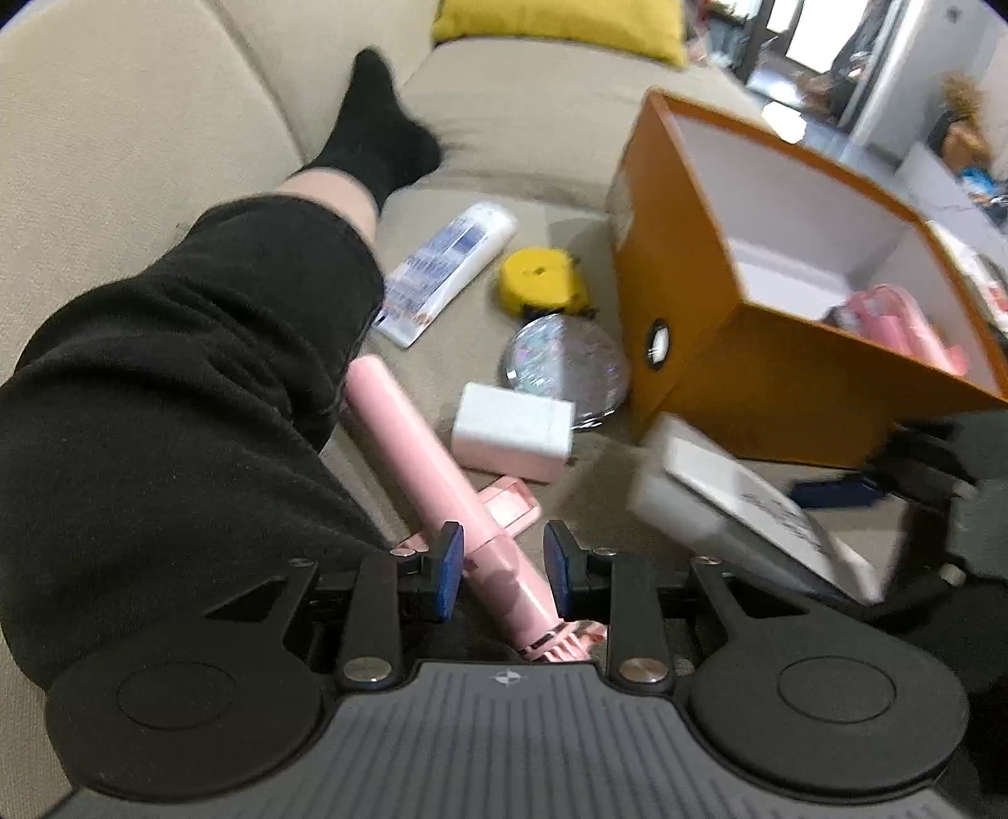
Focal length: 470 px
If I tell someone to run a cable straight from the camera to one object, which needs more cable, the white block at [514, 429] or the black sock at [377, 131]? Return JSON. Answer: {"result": "the black sock"}
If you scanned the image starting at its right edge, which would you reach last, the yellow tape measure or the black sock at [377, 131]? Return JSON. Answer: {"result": "the black sock"}
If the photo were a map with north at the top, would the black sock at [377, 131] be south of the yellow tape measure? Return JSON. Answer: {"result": "no"}
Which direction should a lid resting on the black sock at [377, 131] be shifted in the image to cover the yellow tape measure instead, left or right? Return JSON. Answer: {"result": "right"}
